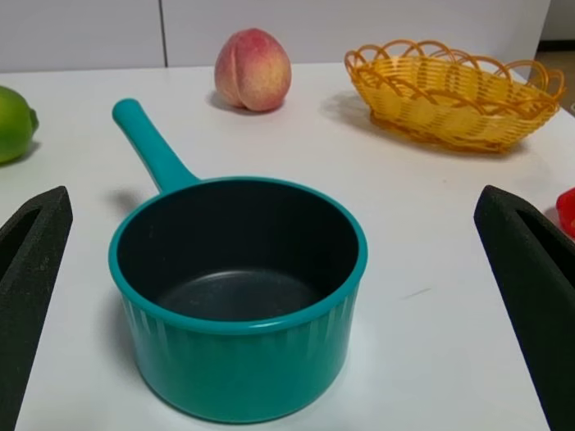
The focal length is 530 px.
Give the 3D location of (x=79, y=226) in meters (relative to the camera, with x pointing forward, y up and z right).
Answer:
(0.347, -0.007, -0.141)

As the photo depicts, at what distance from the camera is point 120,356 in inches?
10.16

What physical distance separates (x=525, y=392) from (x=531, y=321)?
178mm

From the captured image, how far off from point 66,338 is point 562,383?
0.24m

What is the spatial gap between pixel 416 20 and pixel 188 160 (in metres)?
0.36

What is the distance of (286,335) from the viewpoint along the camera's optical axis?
0.20 meters

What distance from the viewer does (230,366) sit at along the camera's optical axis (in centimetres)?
20.0

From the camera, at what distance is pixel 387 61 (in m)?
0.49

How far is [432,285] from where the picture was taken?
0.31 metres

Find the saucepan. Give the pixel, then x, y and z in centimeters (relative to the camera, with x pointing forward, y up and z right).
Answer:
[237,297], at (28.8, -4.5, -2.8)

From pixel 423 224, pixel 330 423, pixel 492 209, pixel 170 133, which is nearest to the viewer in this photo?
pixel 492 209

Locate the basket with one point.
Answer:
(450, 97)

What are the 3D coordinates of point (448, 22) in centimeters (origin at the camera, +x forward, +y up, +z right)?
(64.4, 22.4, 18.3)

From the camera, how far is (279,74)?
1.601ft

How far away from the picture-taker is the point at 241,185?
0.910ft

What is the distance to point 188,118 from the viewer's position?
49.1 cm

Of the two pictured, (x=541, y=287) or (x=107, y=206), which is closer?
(x=541, y=287)

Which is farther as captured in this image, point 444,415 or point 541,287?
point 444,415

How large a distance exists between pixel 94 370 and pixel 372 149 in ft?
0.93
